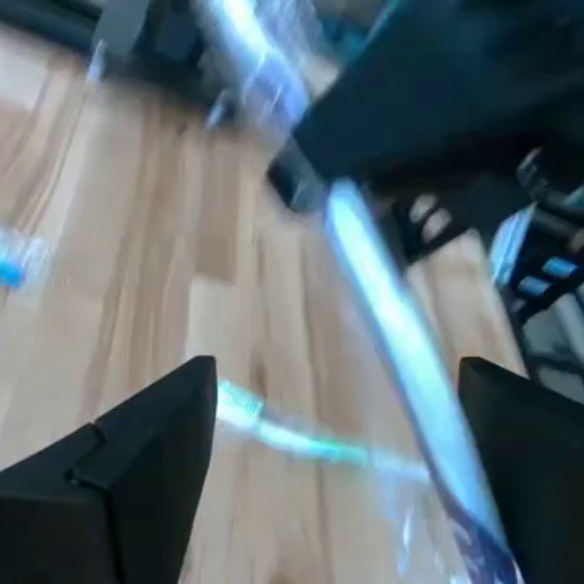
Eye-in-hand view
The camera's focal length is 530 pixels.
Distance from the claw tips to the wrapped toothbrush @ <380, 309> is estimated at 1.9 cm.
